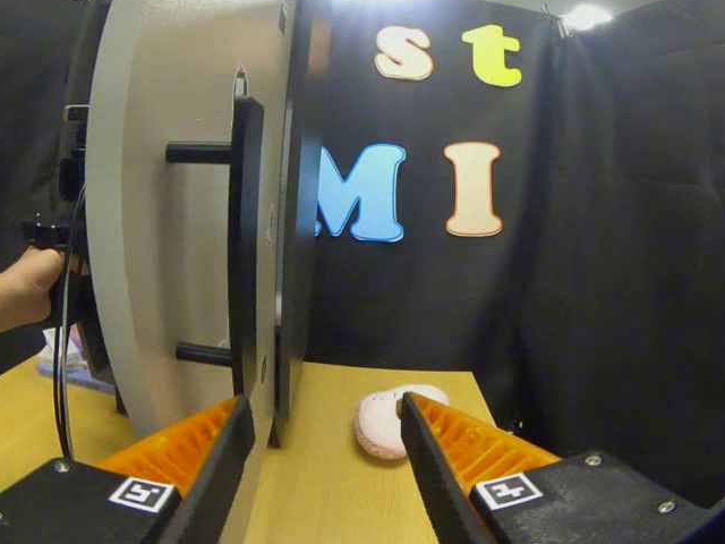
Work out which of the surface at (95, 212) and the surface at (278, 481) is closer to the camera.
the surface at (95, 212)

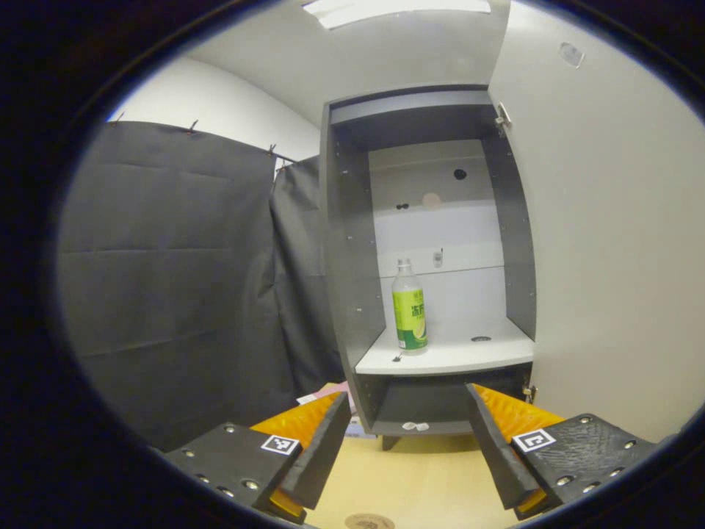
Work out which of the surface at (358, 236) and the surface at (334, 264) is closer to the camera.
the surface at (334, 264)

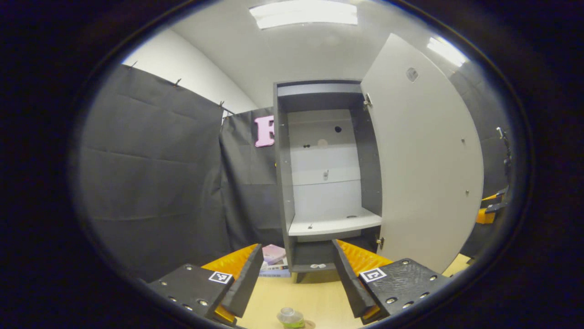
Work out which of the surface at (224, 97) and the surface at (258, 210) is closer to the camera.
the surface at (258, 210)

